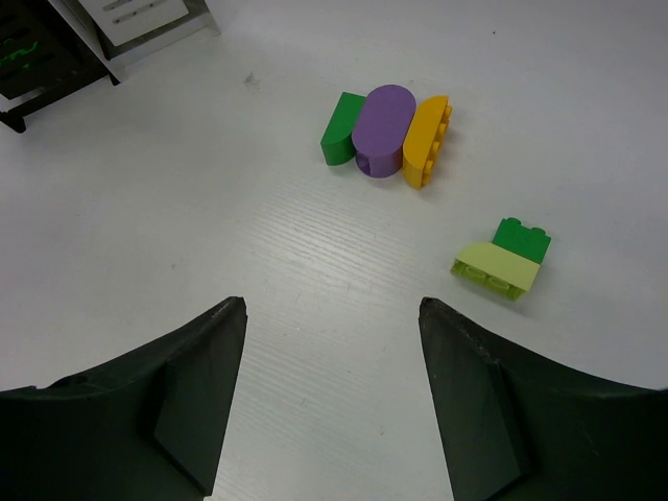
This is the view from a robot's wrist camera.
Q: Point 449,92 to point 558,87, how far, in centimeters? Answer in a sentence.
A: The vector from point 449,92 to point 558,87 has a length of 8.4 cm.
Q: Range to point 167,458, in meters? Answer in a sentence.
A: The distance between the lens and point 167,458 is 0.082 m.
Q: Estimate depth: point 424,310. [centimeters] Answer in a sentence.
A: The estimated depth of point 424,310 from the camera is 14.4 cm.
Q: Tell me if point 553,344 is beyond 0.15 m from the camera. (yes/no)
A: yes
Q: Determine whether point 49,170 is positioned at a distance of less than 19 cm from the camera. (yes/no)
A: no
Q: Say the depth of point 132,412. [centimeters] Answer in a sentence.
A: Looking through the camera, point 132,412 is about 6.8 cm away.
